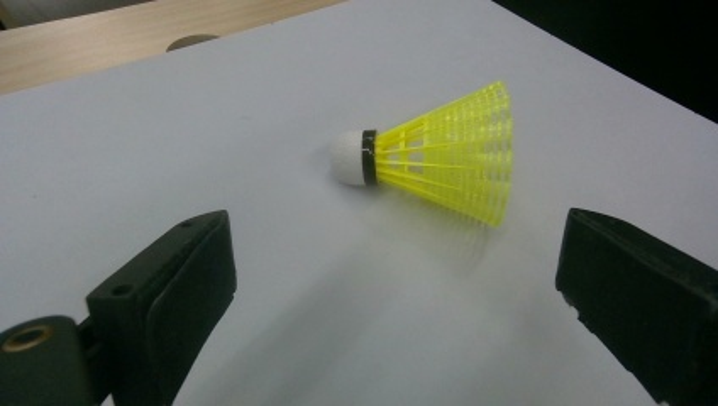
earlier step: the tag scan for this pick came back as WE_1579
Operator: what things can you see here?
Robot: a shuttlecock, a white surface, dark gripper fingers
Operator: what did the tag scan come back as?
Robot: WE_1579
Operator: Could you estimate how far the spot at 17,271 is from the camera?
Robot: approx. 13.9 centimetres
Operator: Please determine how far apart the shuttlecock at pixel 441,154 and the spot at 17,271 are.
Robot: approx. 17.3 centimetres
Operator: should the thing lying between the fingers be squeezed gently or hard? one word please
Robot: gently
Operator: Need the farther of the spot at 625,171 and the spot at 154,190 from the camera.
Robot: the spot at 625,171
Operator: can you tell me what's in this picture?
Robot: a yellow shuttlecock with a white tip lies on its side on a white surface, with two dark gripper fingers in the foreground.
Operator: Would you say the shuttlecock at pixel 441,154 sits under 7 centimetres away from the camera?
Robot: no
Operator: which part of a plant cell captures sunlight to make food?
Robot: the chloroplast
